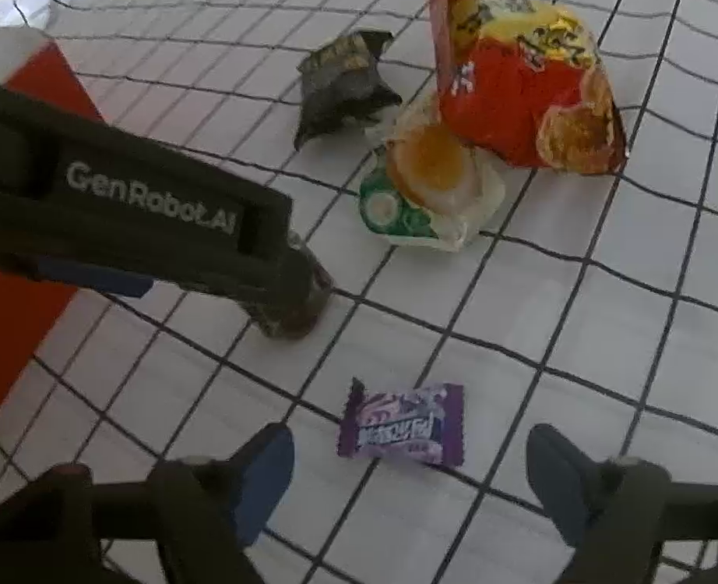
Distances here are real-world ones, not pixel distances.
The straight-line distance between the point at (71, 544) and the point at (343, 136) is 24.5 centimetres.
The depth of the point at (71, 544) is 6.4 centimetres.
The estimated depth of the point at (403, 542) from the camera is 17.3 centimetres.
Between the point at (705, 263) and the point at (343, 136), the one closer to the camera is the point at (705, 263).
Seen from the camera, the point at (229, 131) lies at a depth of 30.8 centimetres.
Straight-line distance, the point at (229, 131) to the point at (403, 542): 23.3 centimetres.
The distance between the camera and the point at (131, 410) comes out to 22.6 centimetres.
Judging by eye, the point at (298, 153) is 28.2 centimetres from the camera.
